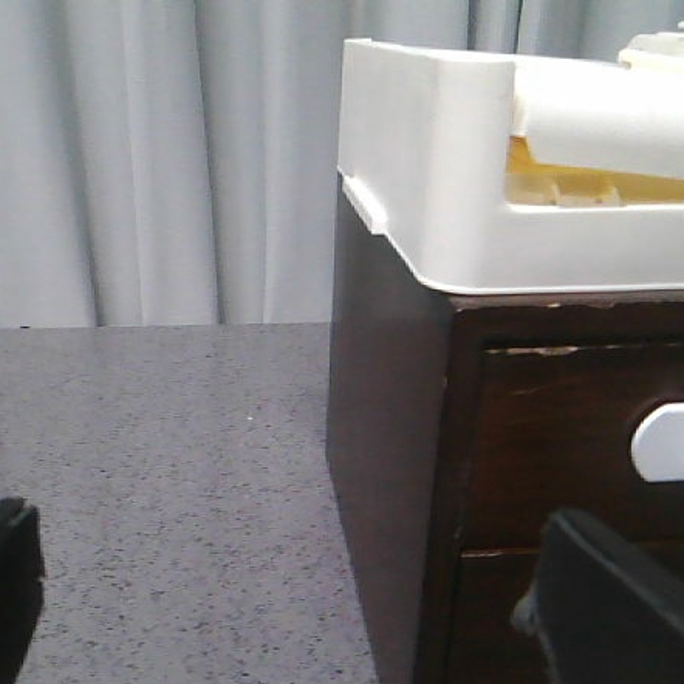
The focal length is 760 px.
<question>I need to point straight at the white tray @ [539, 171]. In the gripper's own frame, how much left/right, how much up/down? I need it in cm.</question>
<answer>8.0 centimetres right, 3.7 centimetres up</answer>
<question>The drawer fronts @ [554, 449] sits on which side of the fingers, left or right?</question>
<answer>right</answer>
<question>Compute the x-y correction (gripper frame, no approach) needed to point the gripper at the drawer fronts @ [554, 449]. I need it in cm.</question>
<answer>9.2 centimetres right, 5.5 centimetres down</answer>
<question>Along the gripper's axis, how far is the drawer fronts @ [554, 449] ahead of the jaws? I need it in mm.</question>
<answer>around 134 millimetres</answer>
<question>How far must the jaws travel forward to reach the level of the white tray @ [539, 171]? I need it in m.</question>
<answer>around 0.147 metres</answer>
